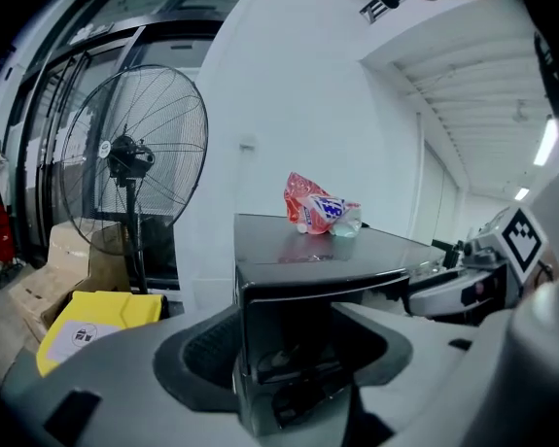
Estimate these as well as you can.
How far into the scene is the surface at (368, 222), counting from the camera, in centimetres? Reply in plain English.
Looking through the camera, the surface at (368, 222) is about 118.6 centimetres away.

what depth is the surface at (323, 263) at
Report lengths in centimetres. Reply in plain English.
The depth of the surface at (323, 263) is 14.1 centimetres.

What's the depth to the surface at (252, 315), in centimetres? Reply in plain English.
The z-distance from the camera to the surface at (252, 315) is 10.1 centimetres.

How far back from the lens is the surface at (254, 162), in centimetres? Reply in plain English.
The camera sees the surface at (254, 162) at a depth of 82.2 centimetres.

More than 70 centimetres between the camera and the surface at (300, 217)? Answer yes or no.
No.

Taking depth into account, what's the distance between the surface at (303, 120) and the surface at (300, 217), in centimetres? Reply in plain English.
A straight line from the surface at (303, 120) to the surface at (300, 217) would be 83.6 centimetres long.

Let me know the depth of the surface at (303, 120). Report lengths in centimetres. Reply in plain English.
The surface at (303, 120) sits 85.1 centimetres from the camera.

